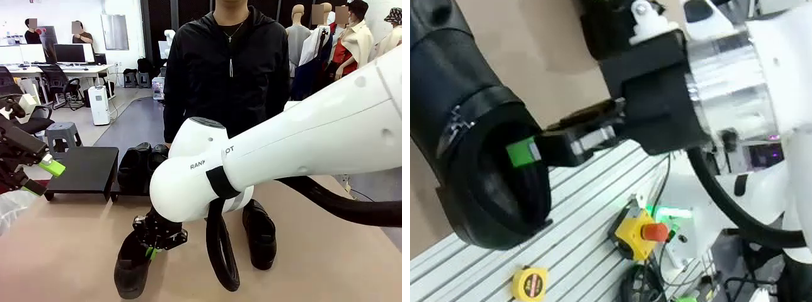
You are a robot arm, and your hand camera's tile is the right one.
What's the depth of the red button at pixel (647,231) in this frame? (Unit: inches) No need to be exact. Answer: 32 inches
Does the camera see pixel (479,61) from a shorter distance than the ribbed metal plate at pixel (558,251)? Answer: Yes
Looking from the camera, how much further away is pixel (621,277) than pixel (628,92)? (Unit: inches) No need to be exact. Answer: 21 inches
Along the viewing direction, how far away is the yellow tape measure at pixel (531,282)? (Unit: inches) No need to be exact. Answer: 26 inches
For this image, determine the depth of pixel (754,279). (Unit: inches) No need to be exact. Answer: 122 inches
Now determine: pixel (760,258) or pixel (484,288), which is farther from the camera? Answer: Pixel (760,258)
